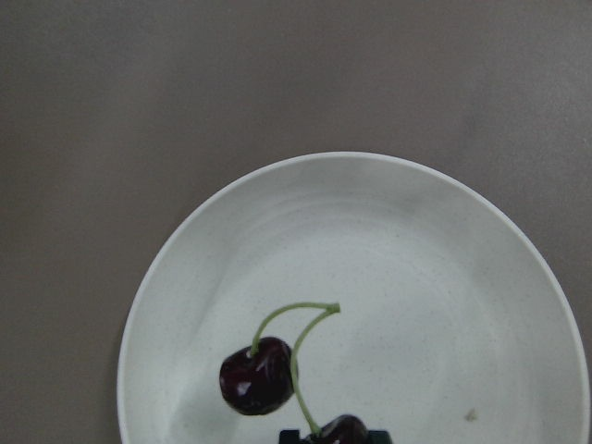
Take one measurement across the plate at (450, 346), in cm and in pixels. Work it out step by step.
Physical size ≈ 19.0 cm
Opposite edges: (135, 298), (565, 298)
Apparent size = 565 − 135 = 430 px
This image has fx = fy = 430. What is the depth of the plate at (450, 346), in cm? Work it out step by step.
Distance from the camera = focal length × physical size / apparent size = 430 × 19.0 / 430 = 19.0 cm
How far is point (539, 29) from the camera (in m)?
0.243
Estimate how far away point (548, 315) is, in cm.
18.7
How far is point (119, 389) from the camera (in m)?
0.189
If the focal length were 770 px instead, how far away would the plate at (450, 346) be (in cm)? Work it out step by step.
Distance from the camera = focal length × physical size / apparent size = 770 × 19.0 / 430 = 34.0 cm
